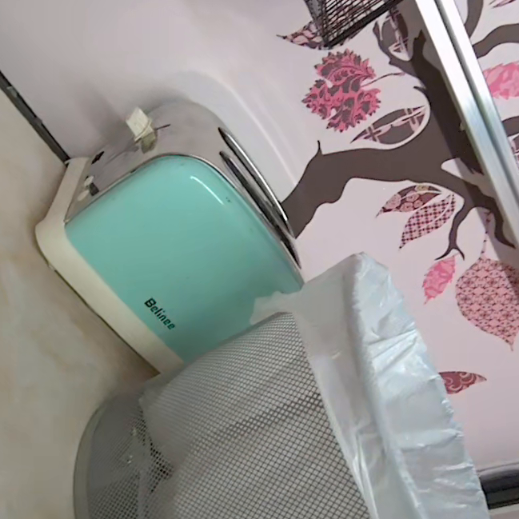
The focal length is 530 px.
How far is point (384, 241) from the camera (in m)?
0.699
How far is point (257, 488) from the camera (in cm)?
38.1
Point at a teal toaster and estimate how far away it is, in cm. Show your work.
Position in the image: (163, 230)
Endpoints: (82, 298), (257, 173)
Apparent span = sqrt((257 - 82)^2 + (298 - 173)^2) = 215 px
Real span ≈ 21.6 cm
Depth = focal length * real span / apparent span = 530 * 21.6 / 215 = 53.2 cm
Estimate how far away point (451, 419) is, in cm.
51.5
